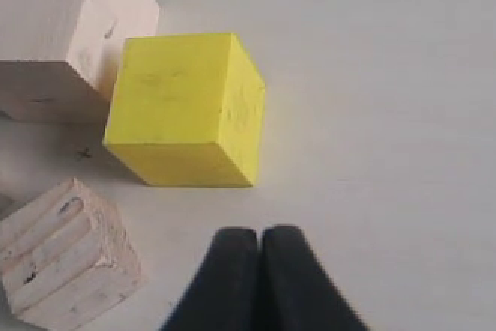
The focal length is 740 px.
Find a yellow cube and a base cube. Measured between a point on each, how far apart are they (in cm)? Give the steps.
Yellow cube: at (184, 127), depth ≈ 34.4 cm
Base cube: at (50, 6), depth ≈ 37.9 cm
Offset across the image ≈ 9.3 cm
Depth offset = 37.9 − 34.4 = 3.5 cm
Total distance = √(offset across the image² + depth offset²) = √(9.3² + 3.5²) = 9.9 cm
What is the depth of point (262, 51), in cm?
42.0
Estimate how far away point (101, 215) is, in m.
0.369
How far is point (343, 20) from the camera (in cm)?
41.4
